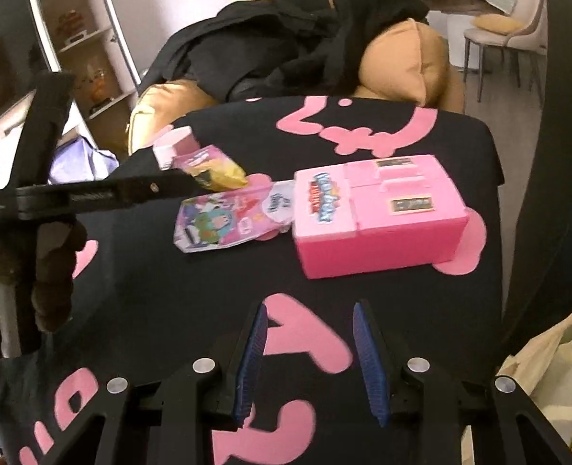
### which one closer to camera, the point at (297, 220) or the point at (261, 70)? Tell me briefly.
the point at (297, 220)

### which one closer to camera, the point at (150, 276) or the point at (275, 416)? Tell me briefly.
the point at (275, 416)

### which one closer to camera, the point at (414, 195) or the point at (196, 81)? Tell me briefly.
the point at (414, 195)

